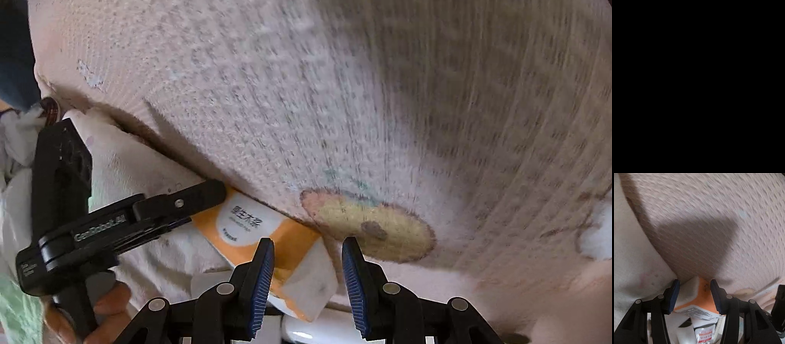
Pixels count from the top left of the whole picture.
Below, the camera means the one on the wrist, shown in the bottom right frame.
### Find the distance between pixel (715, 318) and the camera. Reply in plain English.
That's 11 cm.

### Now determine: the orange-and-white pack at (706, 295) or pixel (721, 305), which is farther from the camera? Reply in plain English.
The orange-and-white pack at (706, 295), it's more distant.

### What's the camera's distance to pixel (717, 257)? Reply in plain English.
Pixel (717, 257) sits about 8 cm away.

